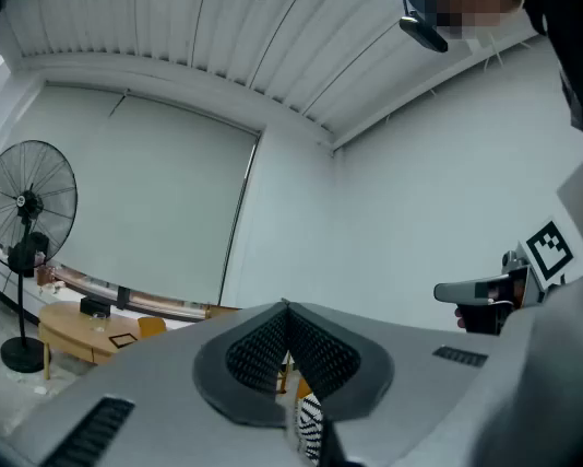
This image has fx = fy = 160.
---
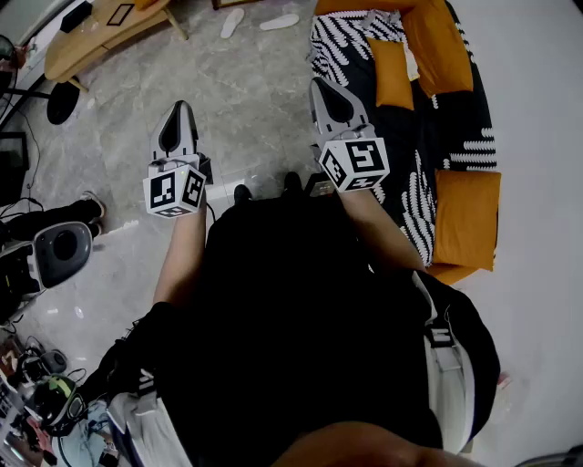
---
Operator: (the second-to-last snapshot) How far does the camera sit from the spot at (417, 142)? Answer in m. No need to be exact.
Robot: Somewhere near 1.2 meters.
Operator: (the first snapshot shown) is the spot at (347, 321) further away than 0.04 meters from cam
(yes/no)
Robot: yes
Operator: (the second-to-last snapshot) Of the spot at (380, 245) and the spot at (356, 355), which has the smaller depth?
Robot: The nearer one is the spot at (356, 355).
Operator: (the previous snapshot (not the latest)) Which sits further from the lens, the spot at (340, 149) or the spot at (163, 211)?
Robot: The spot at (340, 149) is the farther one.
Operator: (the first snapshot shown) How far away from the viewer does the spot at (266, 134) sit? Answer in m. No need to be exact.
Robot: Close to 1.6 meters.
